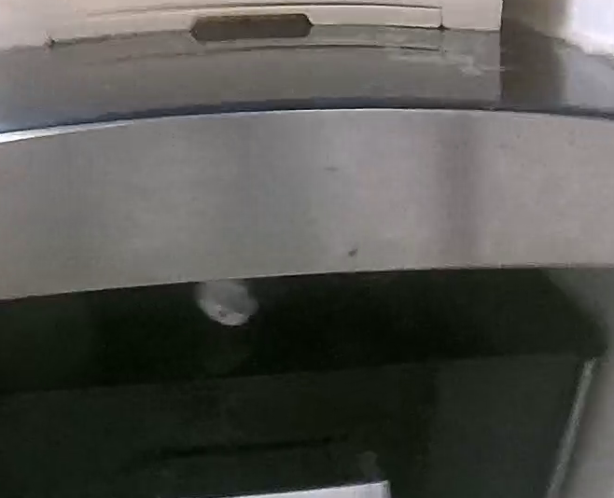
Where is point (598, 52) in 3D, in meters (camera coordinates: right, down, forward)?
(0.205, -0.142, 0.441)

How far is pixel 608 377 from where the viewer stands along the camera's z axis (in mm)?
453

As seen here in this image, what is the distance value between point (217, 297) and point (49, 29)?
0.24 m

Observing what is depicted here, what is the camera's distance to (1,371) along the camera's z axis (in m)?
0.40

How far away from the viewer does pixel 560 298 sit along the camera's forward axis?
48.2 centimetres

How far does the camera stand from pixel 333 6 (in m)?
0.50

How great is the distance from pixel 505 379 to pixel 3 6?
0.43 metres

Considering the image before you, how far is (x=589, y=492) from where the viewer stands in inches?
18.44

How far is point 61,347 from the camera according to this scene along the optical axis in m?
0.42

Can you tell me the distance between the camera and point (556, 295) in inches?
19.08

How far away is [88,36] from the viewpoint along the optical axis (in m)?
0.47

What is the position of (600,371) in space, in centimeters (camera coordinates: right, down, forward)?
(21.5, 7.7, 46.5)

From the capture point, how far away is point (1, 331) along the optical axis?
430 mm

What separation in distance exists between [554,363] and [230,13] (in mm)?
325

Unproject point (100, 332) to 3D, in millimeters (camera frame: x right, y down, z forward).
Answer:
(-133, 53, 431)
